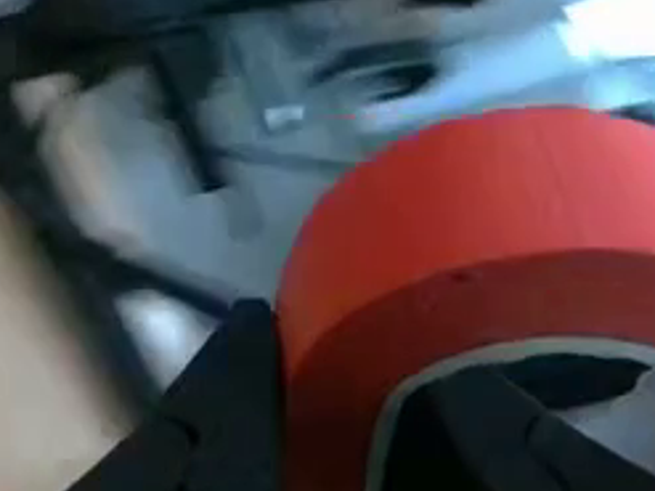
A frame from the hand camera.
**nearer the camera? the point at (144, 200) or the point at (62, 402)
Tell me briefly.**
The point at (62, 402) is closest.

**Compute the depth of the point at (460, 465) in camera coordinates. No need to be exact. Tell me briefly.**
3 inches.

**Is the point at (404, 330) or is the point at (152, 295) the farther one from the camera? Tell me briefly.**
The point at (152, 295) is further away.

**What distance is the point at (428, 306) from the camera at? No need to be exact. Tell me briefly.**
Its depth is about 3 inches.

